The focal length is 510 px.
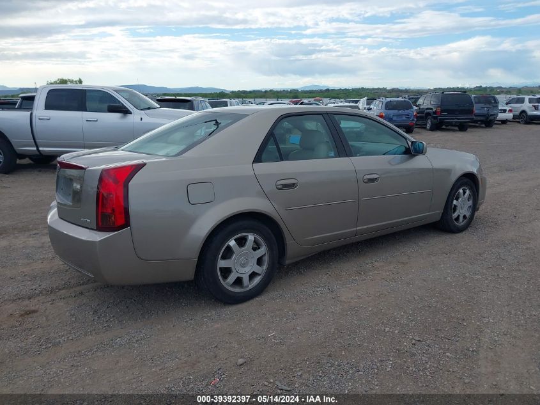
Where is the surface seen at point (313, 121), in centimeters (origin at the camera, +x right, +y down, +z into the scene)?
(42, -77, 489)

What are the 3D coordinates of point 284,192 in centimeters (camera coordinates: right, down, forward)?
(13, -8, 439)

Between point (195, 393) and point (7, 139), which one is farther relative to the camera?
point (7, 139)

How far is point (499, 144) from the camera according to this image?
1847 centimetres

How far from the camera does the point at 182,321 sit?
3.98 metres

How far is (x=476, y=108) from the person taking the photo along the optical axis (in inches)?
1033

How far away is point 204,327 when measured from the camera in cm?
386

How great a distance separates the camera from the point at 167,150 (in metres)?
4.39

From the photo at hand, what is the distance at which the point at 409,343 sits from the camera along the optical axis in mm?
3584

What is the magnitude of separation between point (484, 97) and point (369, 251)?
2409cm

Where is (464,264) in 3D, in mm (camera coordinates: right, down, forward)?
(1967, 628, 5148)

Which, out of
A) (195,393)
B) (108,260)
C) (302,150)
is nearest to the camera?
(195,393)

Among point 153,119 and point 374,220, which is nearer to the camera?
point 374,220

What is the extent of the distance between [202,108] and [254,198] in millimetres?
12228

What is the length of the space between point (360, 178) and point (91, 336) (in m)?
2.79

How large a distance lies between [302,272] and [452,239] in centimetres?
209

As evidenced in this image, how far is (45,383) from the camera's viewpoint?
315cm

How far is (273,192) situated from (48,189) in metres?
6.52

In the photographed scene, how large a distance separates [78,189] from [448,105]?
22.7 meters

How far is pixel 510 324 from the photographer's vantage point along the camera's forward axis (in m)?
3.85

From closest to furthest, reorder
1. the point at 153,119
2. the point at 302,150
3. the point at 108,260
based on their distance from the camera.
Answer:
the point at 108,260 < the point at 302,150 < the point at 153,119

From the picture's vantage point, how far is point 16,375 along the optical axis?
3242 mm

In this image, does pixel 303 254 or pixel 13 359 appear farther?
pixel 303 254
